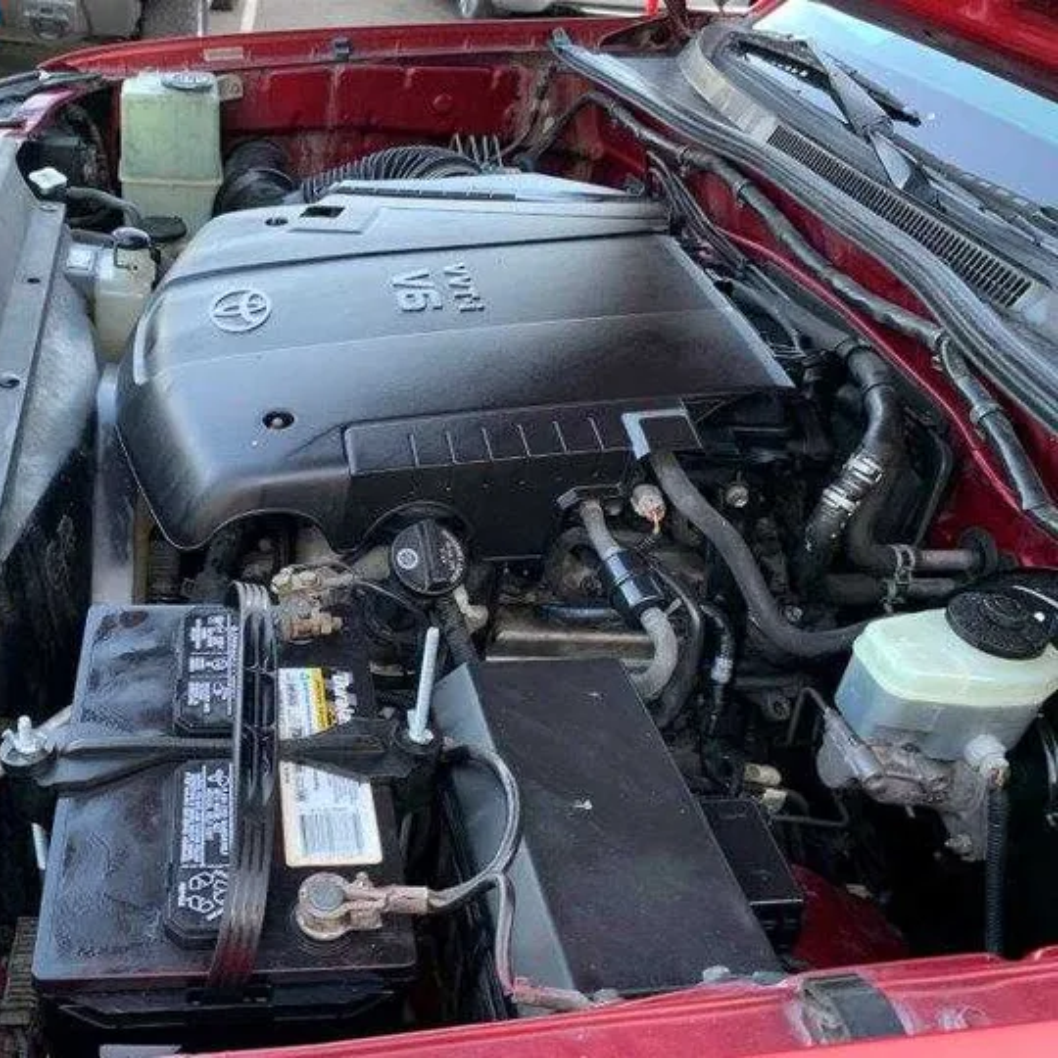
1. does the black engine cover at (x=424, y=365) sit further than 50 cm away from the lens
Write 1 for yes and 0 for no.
1
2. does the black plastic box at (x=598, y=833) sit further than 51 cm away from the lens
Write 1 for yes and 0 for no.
1
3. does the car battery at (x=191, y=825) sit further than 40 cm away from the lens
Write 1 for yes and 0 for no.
1
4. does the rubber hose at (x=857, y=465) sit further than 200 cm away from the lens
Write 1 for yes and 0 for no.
0
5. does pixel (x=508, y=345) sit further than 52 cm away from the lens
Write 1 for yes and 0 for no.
1
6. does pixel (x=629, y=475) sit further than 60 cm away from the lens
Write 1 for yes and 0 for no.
1
